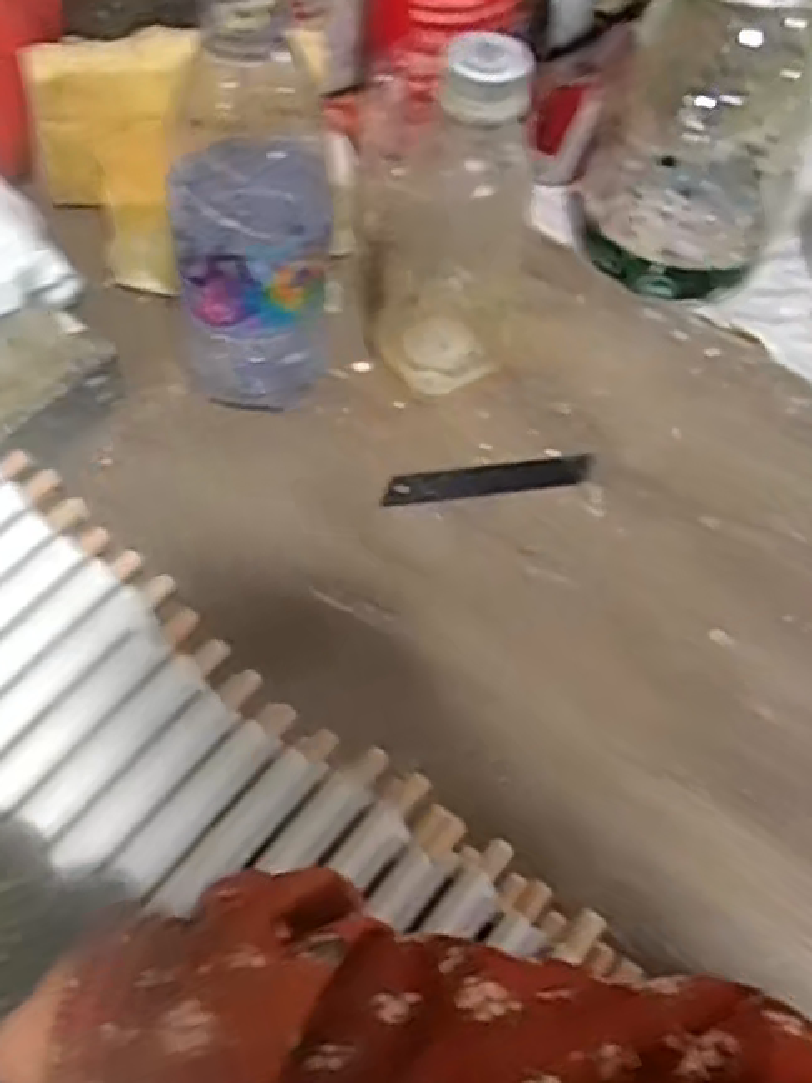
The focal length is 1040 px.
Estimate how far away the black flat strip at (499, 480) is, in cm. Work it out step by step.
Edges: (382, 493), (591, 468)
True span ≈ 9.7 cm
Span in pixels = √((591 − 382)² + (493 − 468)²) = 210 px
Distance = focal length × true span ÷ span in pixels = 1040 × 9.7 ÷ 210 = 48.0 cm
